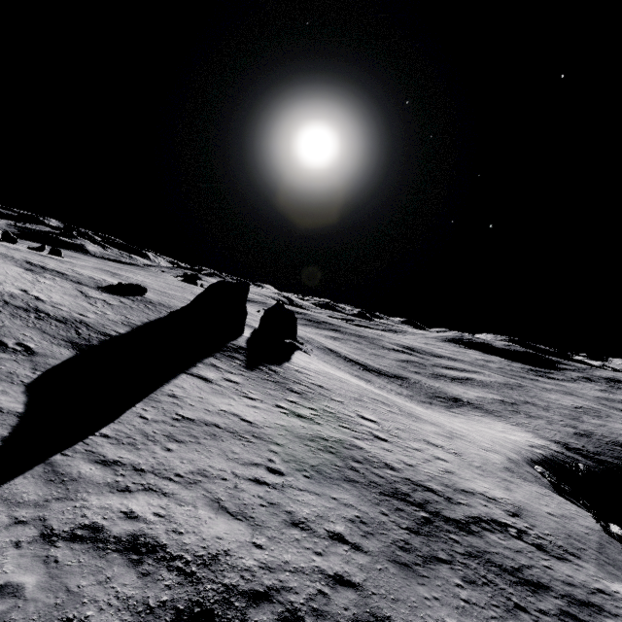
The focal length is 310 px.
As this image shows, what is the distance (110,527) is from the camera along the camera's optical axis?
7.76 m

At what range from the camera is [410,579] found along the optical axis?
8.98m

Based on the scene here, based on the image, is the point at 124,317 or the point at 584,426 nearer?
the point at 124,317

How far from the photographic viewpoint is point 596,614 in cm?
989

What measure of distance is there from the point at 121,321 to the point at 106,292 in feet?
36.5

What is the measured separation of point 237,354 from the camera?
27.9 meters

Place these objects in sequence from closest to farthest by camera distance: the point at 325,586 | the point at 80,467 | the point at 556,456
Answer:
the point at 325,586 < the point at 80,467 < the point at 556,456

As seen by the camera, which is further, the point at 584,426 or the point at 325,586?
the point at 584,426

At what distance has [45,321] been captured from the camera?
1905 cm

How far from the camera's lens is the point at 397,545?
1017 cm

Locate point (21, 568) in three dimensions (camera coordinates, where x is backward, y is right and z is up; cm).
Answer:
(-628, -584, -519)

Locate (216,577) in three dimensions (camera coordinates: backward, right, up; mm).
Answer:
(-7238, -2205, -6209)

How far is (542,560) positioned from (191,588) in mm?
12926

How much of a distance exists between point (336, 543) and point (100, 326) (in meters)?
21.1

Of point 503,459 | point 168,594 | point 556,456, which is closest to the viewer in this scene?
point 168,594

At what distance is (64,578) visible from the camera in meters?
6.31

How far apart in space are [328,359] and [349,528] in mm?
52401

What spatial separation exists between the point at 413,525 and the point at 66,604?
10371 millimetres

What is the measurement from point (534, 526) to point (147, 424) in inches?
697

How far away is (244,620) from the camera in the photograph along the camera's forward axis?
654cm

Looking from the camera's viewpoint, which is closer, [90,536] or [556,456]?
[90,536]

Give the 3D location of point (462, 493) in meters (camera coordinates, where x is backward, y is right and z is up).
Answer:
(-15.08, 7.33, -8.83)

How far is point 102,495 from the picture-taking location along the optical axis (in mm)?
8680
